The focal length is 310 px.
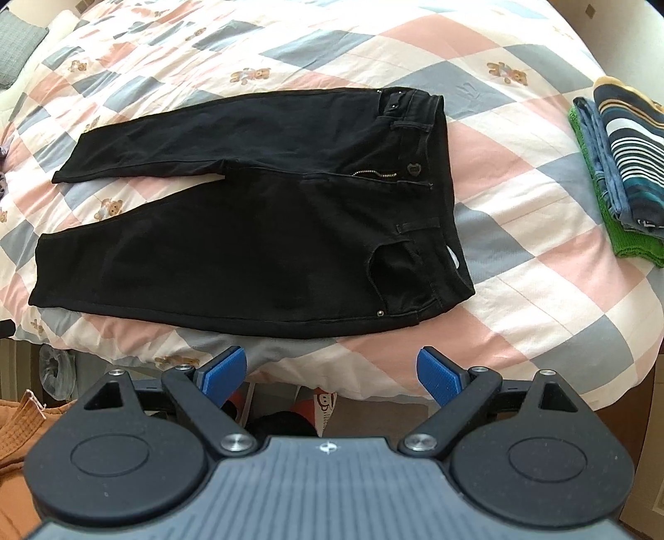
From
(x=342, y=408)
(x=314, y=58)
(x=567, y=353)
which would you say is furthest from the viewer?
(x=342, y=408)

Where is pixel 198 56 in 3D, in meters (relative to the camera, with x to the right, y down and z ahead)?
(-0.300, -0.517, 0.521)

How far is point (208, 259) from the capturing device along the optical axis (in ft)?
1.280

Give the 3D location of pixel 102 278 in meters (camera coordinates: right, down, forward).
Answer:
(-0.381, -0.010, 0.417)

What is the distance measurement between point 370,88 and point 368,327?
380 mm

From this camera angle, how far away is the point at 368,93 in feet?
1.342

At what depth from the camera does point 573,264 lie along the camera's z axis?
1.094 feet

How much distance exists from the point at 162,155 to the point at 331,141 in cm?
29.5

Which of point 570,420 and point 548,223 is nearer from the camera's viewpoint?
point 570,420

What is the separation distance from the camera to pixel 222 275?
38.3 centimetres

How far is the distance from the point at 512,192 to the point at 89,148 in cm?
83.5

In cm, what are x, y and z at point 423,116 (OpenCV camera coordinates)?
(12.3, -22.2, 35.8)

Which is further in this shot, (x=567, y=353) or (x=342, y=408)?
(x=342, y=408)

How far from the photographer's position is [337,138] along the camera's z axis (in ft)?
1.310

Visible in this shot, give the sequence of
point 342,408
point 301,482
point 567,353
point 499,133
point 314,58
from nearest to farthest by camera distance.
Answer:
1. point 301,482
2. point 567,353
3. point 499,133
4. point 314,58
5. point 342,408

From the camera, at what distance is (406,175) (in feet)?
1.169

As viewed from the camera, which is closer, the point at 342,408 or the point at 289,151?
the point at 289,151

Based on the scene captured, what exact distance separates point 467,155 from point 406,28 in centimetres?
30.5

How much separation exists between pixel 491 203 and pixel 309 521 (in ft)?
1.364

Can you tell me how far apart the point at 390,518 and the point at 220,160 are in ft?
1.395

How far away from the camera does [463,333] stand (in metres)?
0.340

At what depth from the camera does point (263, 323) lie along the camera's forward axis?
1.184ft

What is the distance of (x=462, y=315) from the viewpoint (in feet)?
1.129
